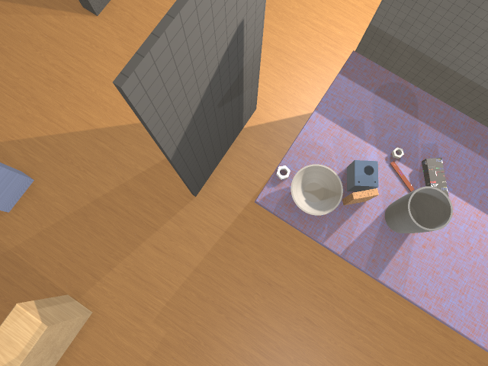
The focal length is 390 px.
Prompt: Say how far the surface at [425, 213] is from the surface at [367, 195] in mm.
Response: 171

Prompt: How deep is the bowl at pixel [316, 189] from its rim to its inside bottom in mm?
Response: 42

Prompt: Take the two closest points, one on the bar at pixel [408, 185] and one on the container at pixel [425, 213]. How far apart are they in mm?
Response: 32

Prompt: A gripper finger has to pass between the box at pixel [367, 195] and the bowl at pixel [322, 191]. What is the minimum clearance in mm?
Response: 10

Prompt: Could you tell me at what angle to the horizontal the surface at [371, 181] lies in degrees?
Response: 1

